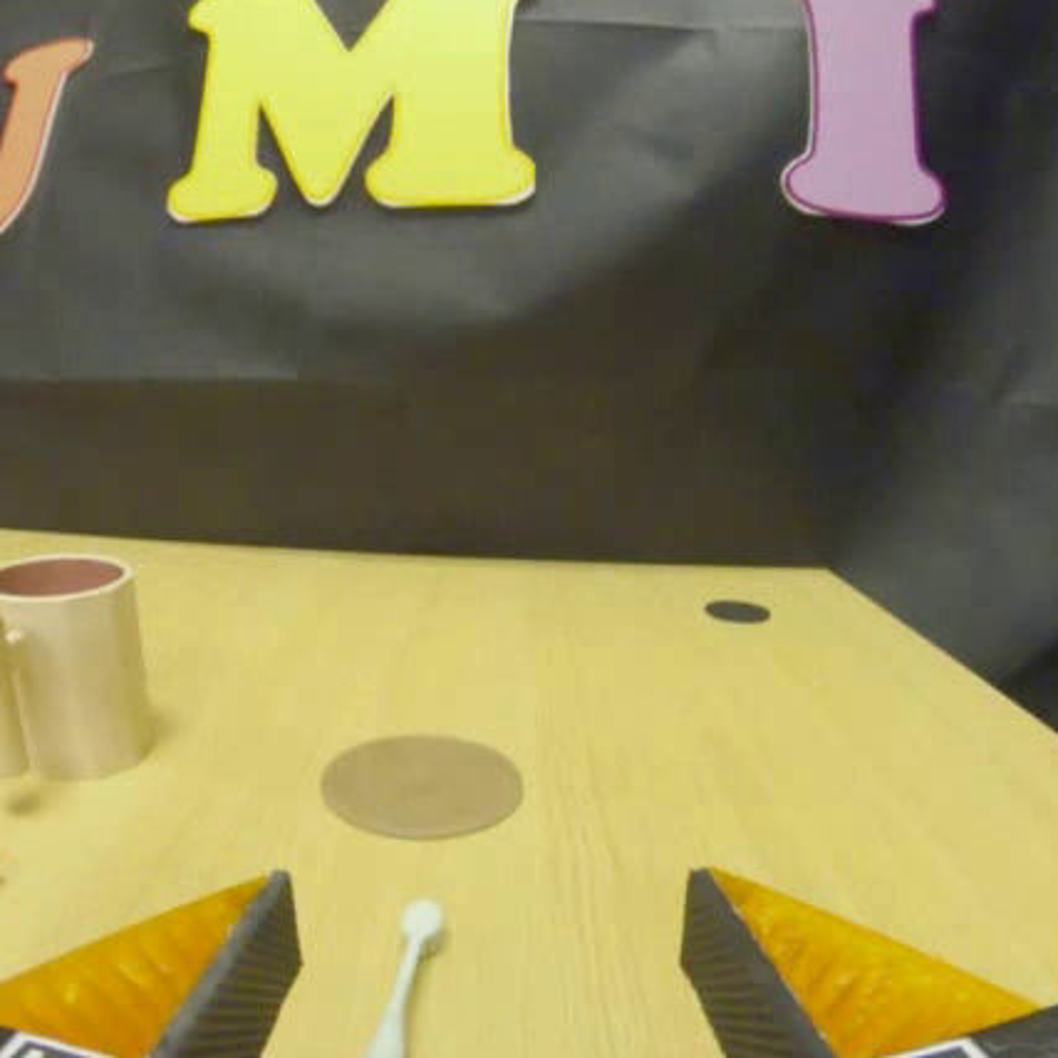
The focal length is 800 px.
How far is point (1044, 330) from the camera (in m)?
0.580
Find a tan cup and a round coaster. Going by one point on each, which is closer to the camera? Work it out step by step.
Tan cup: pixel (50, 628), depth ~ 27.7 cm
Round coaster: pixel (424, 789), depth ~ 32.0 cm
Depths: 27.7 < 32.0
Answer: tan cup
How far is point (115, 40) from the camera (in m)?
0.647
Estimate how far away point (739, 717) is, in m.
0.399
